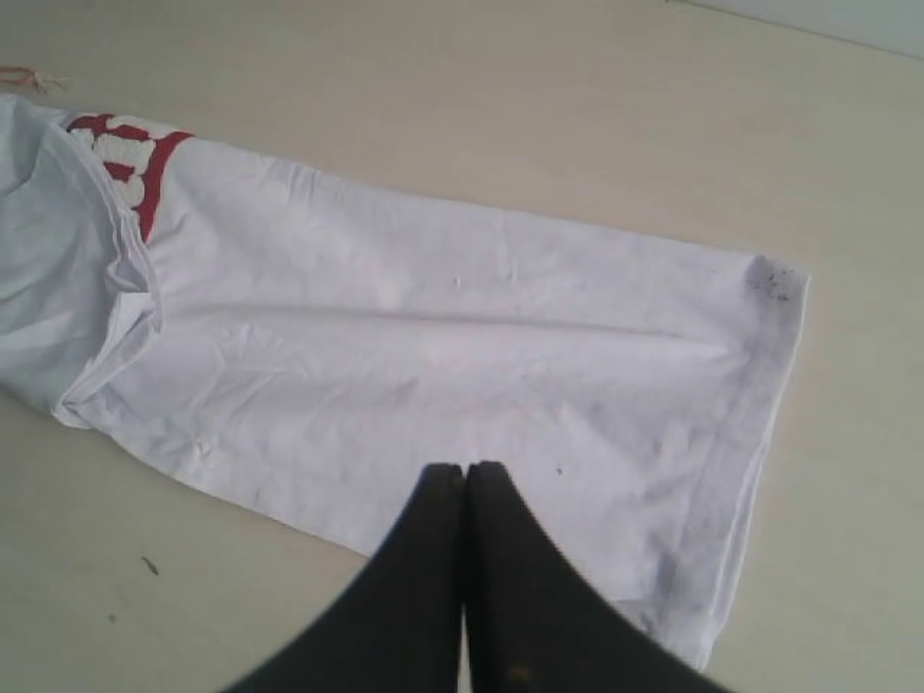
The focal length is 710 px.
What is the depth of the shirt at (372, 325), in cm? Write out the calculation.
Physical span ≈ 21.8 cm
Edge pixels: (319, 536), (405, 195)
Apparent span = √((405 − 319)² + (536 − 195)²) = 352 px
Distance = focal length × physical span ÷ apparent span = 710 × 21.8 ÷ 352 = 44.0 cm
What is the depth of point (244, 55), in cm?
53.8
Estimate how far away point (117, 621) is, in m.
0.39
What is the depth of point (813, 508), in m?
0.36
